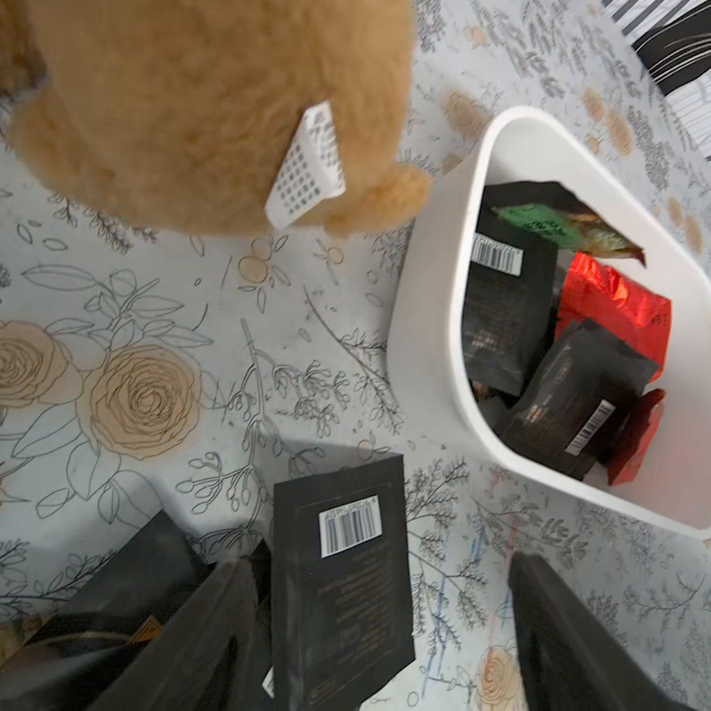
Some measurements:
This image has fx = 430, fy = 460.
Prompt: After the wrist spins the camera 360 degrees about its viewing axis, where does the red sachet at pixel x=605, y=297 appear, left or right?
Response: right

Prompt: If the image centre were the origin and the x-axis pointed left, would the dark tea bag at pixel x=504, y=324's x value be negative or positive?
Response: negative

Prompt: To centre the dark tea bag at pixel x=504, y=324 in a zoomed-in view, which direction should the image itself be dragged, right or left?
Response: left

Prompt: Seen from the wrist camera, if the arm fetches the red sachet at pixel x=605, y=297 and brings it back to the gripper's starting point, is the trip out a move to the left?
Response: no

